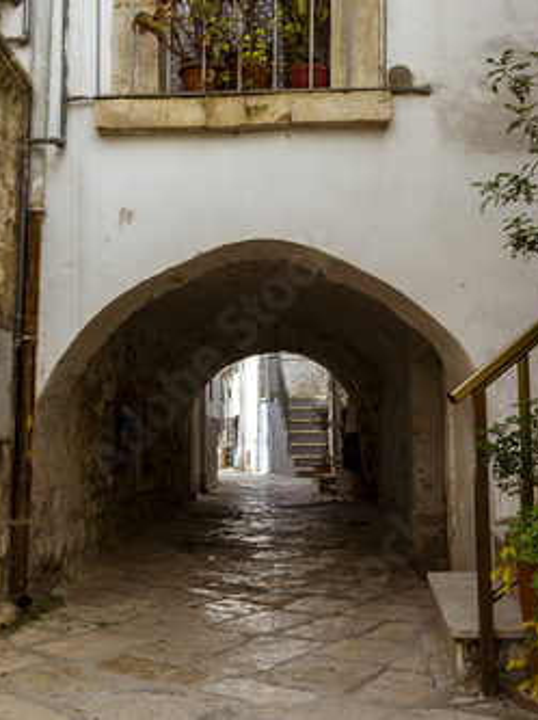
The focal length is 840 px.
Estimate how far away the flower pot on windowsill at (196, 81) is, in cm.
417.2
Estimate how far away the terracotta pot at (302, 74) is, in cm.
419.1
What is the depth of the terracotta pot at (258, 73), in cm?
419.9
